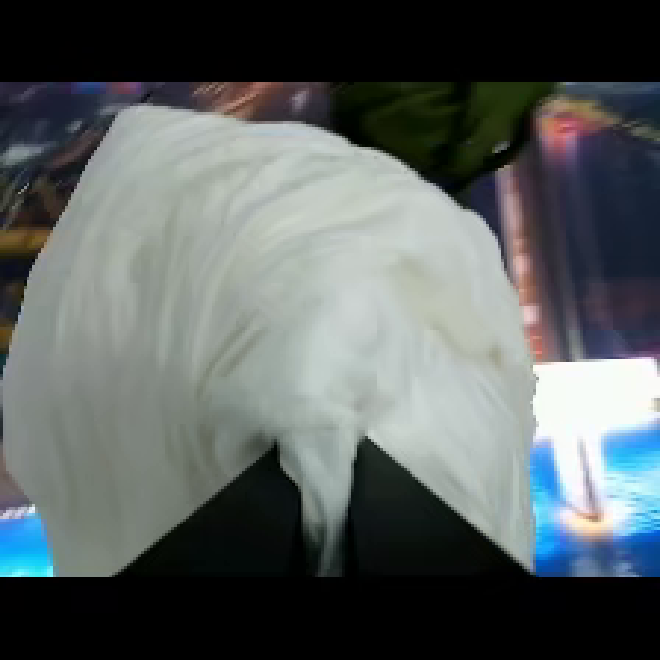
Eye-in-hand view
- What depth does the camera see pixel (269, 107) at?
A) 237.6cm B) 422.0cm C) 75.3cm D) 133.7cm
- C
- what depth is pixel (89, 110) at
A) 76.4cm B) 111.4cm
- A
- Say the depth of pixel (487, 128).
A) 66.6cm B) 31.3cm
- A
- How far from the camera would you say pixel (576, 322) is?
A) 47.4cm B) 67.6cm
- B
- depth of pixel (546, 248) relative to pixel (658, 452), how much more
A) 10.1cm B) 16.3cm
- A
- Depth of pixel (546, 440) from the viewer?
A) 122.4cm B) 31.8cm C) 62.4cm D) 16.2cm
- C
